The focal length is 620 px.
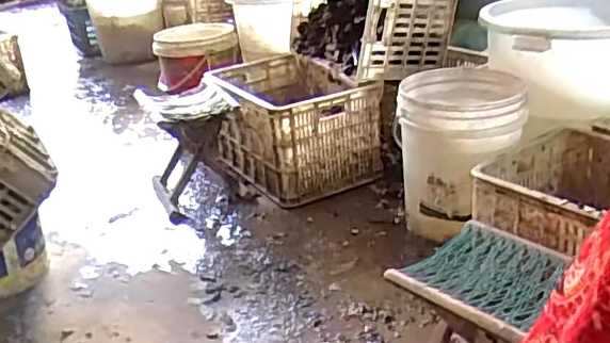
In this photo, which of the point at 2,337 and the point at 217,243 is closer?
the point at 2,337

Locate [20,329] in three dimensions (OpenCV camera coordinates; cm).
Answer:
(-65.2, 36.3, 143.1)

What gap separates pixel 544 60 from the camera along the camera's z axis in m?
1.471

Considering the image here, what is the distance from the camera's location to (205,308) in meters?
1.452

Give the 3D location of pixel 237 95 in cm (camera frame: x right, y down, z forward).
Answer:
(-21.1, -23.7, 194.2)

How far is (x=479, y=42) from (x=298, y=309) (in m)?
1.740

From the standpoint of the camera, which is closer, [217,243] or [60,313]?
[60,313]

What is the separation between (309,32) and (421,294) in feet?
4.512

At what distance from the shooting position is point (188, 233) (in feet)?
5.964

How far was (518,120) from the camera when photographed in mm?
1440

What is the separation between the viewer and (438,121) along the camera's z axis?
1388 mm

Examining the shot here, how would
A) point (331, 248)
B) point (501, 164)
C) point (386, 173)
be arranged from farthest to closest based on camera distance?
point (386, 173), point (331, 248), point (501, 164)

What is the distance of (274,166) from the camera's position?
1.837 meters

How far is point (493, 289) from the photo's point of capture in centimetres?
95.2

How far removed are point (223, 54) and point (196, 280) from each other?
1225 mm

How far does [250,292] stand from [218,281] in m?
0.105

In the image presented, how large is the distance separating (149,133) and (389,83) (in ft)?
4.068

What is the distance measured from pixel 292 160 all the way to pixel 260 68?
0.566 metres

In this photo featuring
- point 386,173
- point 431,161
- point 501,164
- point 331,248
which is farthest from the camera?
point 386,173

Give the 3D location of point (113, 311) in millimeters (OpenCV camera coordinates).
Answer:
(-450, 329, 1465)

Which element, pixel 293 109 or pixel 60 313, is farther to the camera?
pixel 293 109

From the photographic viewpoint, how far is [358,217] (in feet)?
5.789

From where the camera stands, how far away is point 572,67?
1520 millimetres
